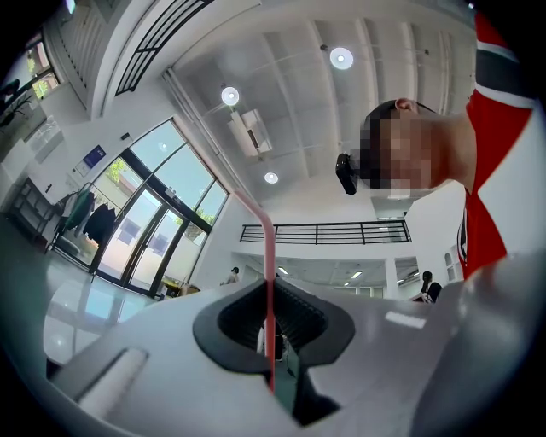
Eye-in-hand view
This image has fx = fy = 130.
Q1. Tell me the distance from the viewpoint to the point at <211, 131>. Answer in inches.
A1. 146.6 in, roughly.

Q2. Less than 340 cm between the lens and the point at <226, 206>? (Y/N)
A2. N

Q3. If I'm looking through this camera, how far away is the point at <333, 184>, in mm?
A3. 5204 mm.

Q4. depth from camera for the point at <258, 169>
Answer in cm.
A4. Close to 580.2 cm.

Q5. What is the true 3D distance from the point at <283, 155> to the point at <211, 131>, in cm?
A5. About 294.5 cm, straight-line.

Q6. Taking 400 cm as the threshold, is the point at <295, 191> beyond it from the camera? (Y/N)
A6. Y

